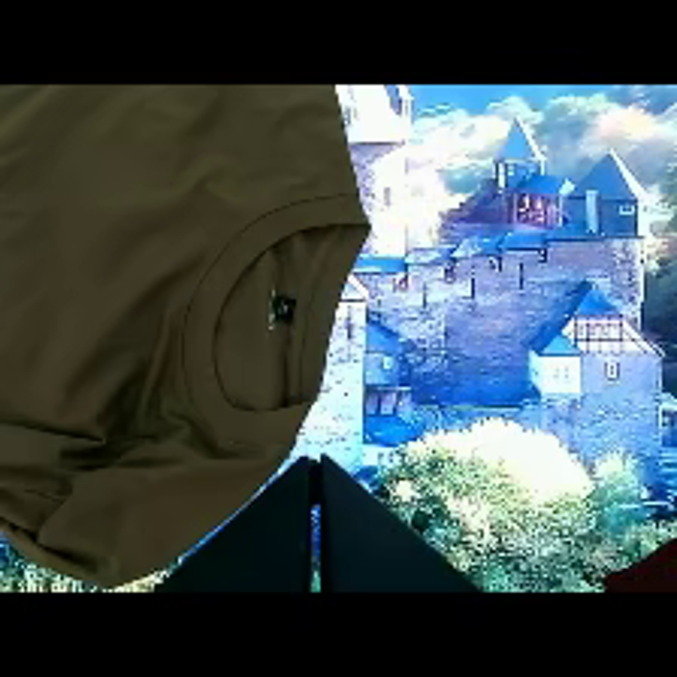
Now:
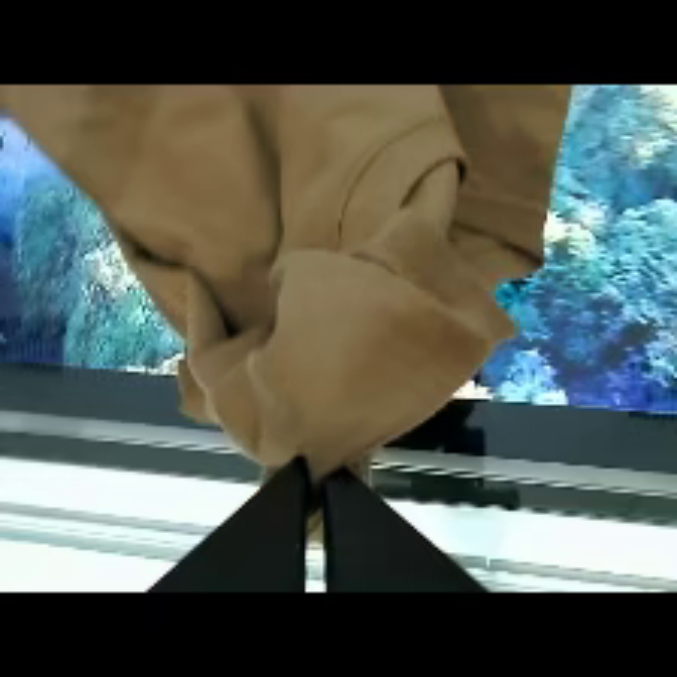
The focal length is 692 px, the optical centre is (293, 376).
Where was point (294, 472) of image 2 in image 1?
on the gripper
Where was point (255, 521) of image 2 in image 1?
on the gripper
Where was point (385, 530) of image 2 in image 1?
on the gripper
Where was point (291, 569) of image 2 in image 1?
on the gripper
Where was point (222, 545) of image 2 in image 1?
on the gripper
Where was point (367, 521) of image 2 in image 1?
on the gripper
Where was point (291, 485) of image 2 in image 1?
on the gripper
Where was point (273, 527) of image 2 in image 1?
on the gripper
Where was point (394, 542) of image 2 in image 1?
on the gripper
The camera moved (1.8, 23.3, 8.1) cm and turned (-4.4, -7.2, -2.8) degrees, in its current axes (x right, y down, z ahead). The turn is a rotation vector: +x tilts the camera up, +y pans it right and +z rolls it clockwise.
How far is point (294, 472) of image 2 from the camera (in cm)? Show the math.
In image 1: it moves with the camera, so can't triangulate
Depth ≈ 14.8 cm
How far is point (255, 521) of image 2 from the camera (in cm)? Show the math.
In image 1: it moves with the camera, so can't triangulate
Depth ≈ 12.2 cm
